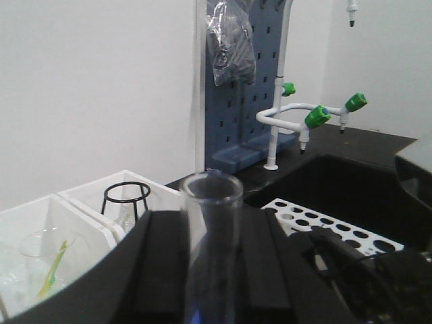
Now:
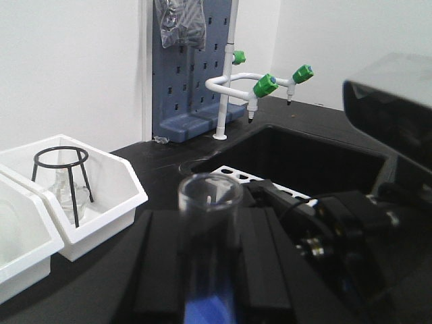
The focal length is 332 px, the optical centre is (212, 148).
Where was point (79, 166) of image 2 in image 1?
[142, 200]
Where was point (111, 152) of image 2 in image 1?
[167, 185]
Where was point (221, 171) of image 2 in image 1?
[275, 204]
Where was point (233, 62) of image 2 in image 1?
[282, 94]
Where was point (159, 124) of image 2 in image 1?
[211, 156]
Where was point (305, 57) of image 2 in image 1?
[358, 84]
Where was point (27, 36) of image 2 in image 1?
[97, 84]
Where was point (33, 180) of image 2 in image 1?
[102, 213]
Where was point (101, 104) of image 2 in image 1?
[159, 140]
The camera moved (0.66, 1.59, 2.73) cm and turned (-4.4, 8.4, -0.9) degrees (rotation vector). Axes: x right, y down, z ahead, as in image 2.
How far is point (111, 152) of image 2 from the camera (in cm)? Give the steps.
In image 1: (167, 185)
Lens distortion: small
Without the rotation = (167, 185) rotated by (4.4, -8.4, 0.9) degrees = (116, 159)
Disparity in y = 159 - 152 = 7 px, too small to triangulate
Estimated depth ≈ 86.9 cm
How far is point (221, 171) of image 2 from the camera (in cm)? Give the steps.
In image 1: (275, 204)
Lens distortion: small
Without the rotation = (275, 204) rotated by (4.4, -8.4, 0.9) degrees = (225, 178)
Disparity in y = 178 - 171 = 7 px, too small to triangulate
Estimated depth ≈ 66.0 cm
